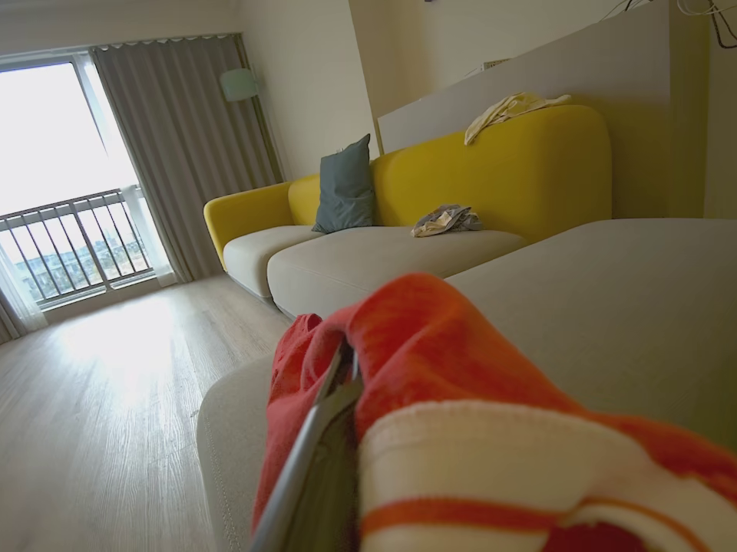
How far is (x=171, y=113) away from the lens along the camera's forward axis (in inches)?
121.65

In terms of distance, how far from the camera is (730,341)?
1.318 ft

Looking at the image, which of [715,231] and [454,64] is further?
[454,64]

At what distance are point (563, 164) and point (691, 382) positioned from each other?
2.673 feet

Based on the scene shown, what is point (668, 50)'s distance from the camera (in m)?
0.906

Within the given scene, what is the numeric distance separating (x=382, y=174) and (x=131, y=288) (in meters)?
2.580

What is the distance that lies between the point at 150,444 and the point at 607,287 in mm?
1231

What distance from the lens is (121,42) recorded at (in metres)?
2.790

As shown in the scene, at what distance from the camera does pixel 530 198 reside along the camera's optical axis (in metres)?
1.068

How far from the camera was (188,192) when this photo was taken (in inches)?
127.28

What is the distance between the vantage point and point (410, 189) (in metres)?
1.520

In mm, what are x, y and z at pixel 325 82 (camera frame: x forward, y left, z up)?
(2407, 267, 1227)

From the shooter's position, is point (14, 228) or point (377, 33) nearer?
point (377, 33)

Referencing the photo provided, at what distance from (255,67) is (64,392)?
2848 mm

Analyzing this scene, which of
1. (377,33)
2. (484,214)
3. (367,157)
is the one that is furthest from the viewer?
(377,33)

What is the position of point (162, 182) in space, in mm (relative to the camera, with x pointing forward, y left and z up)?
(3131, 1695, 768)

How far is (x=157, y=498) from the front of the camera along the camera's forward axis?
0.887m

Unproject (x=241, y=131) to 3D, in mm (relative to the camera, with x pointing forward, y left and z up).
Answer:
(3375, 1122, 1283)

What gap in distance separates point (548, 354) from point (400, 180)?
4.042ft

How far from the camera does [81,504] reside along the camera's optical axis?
3.032ft

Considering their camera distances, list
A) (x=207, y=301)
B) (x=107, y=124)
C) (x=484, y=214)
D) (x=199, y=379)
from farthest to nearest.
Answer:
(x=107, y=124), (x=207, y=301), (x=199, y=379), (x=484, y=214)

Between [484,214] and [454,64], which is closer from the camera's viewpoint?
[484,214]

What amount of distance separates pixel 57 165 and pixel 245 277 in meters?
2.022
